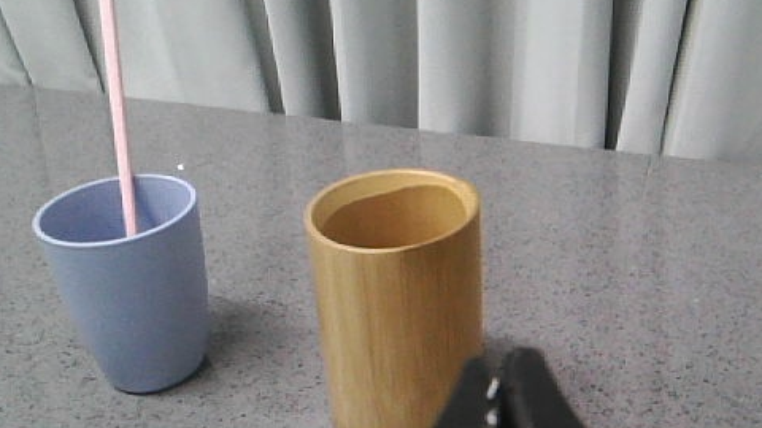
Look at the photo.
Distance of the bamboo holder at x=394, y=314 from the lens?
roughly 0.339 metres

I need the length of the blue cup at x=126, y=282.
roughly 0.119 metres

